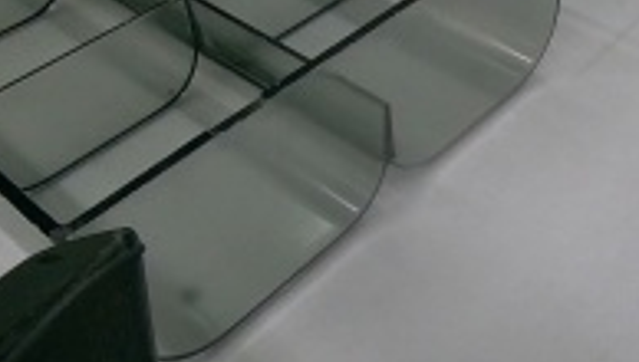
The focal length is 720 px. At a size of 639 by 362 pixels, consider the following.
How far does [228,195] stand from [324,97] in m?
0.02

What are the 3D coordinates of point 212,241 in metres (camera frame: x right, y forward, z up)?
(-0.016, 0.117, -0.010)

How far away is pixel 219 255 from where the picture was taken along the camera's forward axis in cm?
12.0

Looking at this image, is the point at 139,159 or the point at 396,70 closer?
the point at 396,70

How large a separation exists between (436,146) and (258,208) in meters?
0.05

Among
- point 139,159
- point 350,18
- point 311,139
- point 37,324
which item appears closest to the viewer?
point 37,324

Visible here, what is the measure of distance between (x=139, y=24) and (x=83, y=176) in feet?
0.14

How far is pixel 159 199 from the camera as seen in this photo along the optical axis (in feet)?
0.34

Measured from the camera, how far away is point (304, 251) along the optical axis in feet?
0.46

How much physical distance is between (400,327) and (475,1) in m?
0.06

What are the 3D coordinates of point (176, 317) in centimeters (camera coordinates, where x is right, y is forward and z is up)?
(-2.3, 12.3, -2.3)

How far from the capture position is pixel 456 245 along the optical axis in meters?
0.14

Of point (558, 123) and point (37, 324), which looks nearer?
point (37, 324)

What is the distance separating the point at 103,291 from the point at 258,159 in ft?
0.15

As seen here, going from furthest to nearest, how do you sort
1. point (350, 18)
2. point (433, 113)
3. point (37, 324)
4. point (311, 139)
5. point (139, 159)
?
point (350, 18), point (139, 159), point (433, 113), point (311, 139), point (37, 324)

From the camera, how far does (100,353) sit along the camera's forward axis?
0.07 metres

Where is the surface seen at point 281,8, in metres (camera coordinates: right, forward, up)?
(-0.009, 0.196, 0.045)

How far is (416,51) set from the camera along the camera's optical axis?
132 millimetres

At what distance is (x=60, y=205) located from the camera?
161mm

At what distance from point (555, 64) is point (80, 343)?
142 millimetres

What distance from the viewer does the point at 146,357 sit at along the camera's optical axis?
83mm

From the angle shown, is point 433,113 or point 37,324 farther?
point 433,113

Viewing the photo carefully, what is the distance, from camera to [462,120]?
0.523ft
